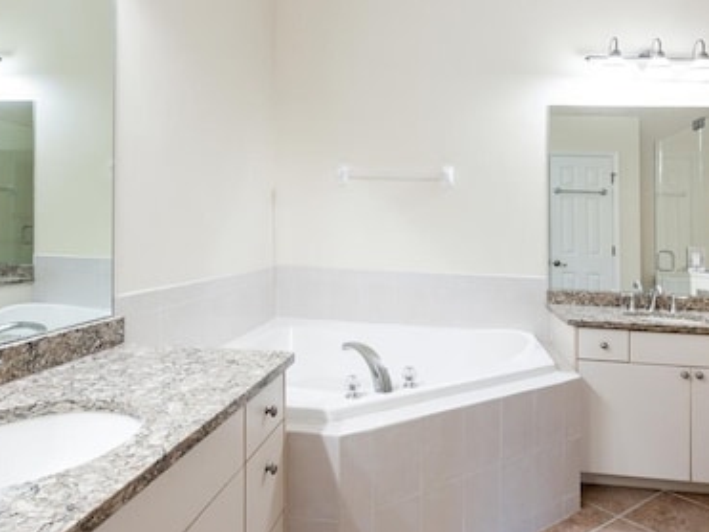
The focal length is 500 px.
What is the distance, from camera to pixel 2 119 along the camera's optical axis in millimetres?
1264

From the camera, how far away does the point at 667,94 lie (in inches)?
105

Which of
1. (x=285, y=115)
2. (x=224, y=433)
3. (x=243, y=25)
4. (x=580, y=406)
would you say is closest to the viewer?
(x=224, y=433)

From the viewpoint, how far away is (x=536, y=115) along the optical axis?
109 inches

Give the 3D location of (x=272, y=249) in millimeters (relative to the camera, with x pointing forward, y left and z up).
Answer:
(2976, 475, 89)

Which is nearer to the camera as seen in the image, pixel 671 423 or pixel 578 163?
pixel 671 423

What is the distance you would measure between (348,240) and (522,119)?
3.86 ft

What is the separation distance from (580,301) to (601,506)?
3.49ft

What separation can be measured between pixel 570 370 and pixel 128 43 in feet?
7.08

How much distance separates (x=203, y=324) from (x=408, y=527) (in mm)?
1131

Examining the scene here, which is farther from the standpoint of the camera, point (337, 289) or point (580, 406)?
point (337, 289)

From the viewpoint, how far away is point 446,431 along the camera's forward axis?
1667 mm

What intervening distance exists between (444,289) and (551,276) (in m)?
0.59

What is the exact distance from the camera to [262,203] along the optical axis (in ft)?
9.27

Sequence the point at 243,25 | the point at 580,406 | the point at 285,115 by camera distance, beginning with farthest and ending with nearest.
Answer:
the point at 285,115, the point at 243,25, the point at 580,406

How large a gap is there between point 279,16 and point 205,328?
1.92m

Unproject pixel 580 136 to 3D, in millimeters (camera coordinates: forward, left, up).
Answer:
(2747, -1236, 699)

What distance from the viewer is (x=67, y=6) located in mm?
1415

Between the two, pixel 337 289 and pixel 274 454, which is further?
pixel 337 289

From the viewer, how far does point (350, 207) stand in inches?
116

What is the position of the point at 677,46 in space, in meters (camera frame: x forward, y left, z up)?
(2.67, -1.72, 1.16)

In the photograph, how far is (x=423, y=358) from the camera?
2715mm

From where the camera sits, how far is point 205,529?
0.96m
